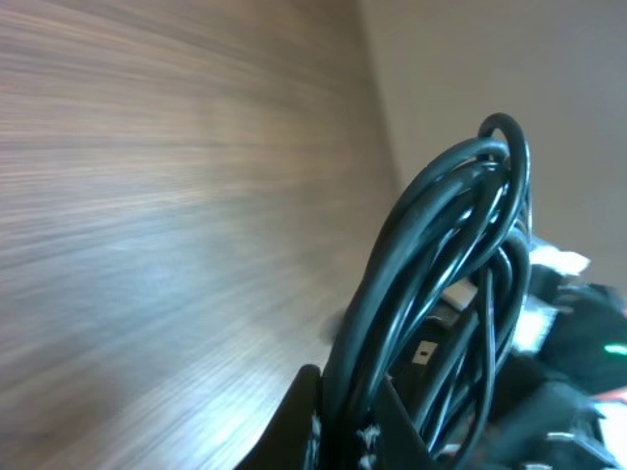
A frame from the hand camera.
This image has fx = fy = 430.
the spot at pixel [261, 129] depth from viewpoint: 49.0 centimetres
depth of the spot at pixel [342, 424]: 8.0 centimetres
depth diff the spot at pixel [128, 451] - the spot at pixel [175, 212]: -7.1 centimetres
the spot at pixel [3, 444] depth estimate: 23.6 centimetres
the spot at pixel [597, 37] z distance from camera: 71.0 centimetres
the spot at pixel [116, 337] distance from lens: 30.0 centimetres
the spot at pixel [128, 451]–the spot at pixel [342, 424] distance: 27.2 centimetres
